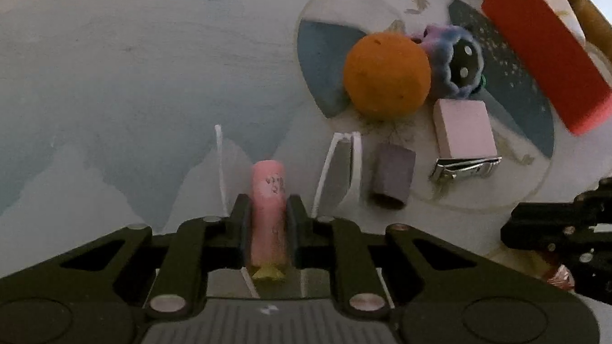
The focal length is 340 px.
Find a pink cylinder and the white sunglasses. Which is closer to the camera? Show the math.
Pink cylinder: at (268, 204), depth ≈ 13.8 cm
White sunglasses: at (339, 168), depth ≈ 18.8 cm
Depths: 13.8 < 18.8
Answer: pink cylinder
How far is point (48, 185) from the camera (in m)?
0.17
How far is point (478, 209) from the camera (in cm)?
17.8
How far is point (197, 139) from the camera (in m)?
0.19
